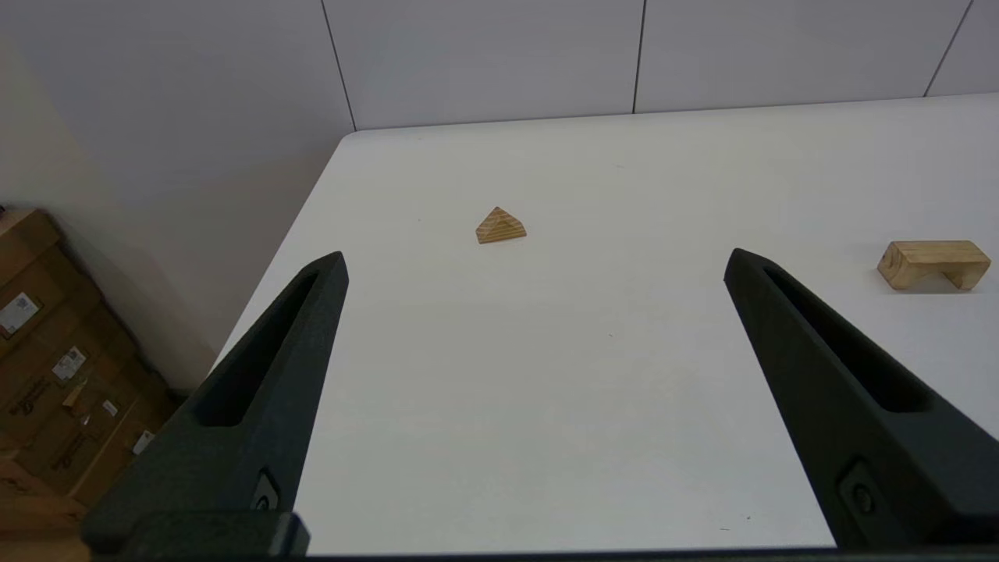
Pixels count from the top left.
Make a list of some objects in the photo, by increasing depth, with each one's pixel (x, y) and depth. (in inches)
- wooden bridge block: [902, 264], 15.8 in
- wooden triangle block: [499, 225], 19.4 in
- brown cardboard box: [25, 234], 33.8 in
- brown cardboard box: [22, 416], 34.3 in
- brown cardboard box: [33, 293], 34.7 in
- brown cardboard box: [64, 446], 37.6 in
- brown cardboard box: [48, 512], 39.2 in
- brown cardboard box: [138, 425], 45.3 in

